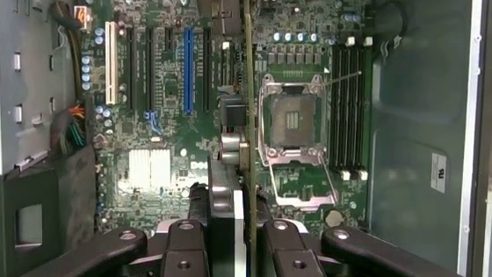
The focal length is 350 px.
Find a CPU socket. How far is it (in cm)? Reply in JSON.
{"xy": [292, 120], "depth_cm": 38.6}
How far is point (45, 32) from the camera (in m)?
0.30
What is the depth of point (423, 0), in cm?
29.7
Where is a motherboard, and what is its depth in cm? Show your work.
Pixel: (163, 164)
Edges: (92, 115), (369, 99)
Size in the image = √((369 - 92)² + (115 - 99)²) = 277 px
True size ≈ 30.7 cm
Depth = focal length × true size / size in the image = 350 × 30.7 / 277 = 38.8 cm
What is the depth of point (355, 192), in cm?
39.7
